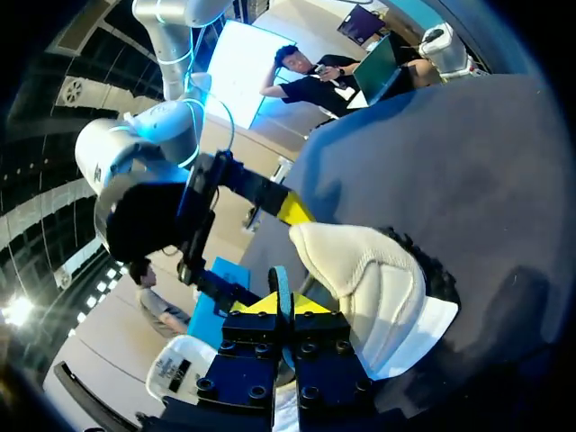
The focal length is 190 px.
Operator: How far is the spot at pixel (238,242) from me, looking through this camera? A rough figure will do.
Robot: 97 inches
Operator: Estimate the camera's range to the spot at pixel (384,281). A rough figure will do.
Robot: 3 inches
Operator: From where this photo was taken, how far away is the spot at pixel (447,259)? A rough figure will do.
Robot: 4 inches
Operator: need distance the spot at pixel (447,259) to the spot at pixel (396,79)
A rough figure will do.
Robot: 40 inches
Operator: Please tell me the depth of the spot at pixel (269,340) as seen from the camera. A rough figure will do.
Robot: 3 inches
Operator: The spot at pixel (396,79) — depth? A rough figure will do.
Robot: 26 inches
